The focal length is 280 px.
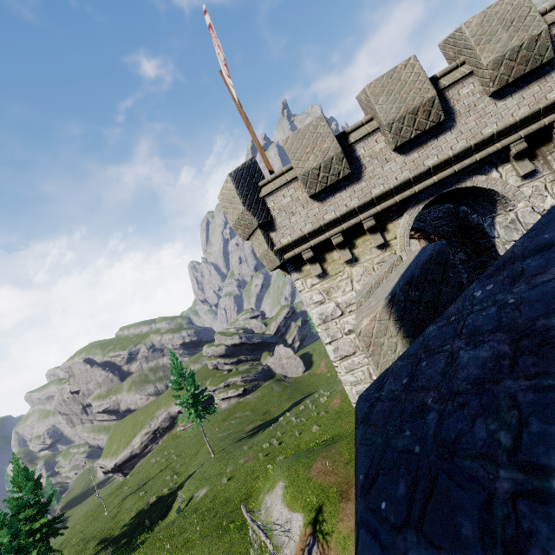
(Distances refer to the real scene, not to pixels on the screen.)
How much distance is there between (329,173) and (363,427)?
300 inches

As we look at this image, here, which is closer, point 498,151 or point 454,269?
point 454,269

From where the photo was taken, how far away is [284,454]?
27234 millimetres

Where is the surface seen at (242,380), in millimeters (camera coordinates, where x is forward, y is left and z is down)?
(63562, 8045, 23538)

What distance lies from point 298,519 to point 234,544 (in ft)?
19.6

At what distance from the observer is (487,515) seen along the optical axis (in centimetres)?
50

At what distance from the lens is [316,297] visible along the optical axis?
8.87 meters

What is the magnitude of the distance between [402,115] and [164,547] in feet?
101

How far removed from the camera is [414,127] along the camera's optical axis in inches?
284

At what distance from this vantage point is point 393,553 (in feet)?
1.97

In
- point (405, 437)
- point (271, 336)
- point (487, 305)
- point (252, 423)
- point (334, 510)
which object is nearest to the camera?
point (405, 437)

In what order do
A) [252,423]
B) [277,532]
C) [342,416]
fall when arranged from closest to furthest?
[277,532]
[342,416]
[252,423]

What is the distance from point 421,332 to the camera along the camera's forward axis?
292 cm

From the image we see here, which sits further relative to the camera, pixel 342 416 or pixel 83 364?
pixel 83 364

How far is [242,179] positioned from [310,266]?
344cm

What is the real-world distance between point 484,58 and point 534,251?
28.0 ft

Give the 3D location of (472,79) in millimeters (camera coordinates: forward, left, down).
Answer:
(7129, -5001, -5090)

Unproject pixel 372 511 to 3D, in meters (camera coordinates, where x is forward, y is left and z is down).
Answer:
(0.75, -0.26, 0.63)

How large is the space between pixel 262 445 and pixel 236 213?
102 ft

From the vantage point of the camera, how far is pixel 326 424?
27.4 meters

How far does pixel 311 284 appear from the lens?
890cm

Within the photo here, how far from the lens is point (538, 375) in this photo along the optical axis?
63 cm

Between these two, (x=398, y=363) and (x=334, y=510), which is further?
(x=334, y=510)
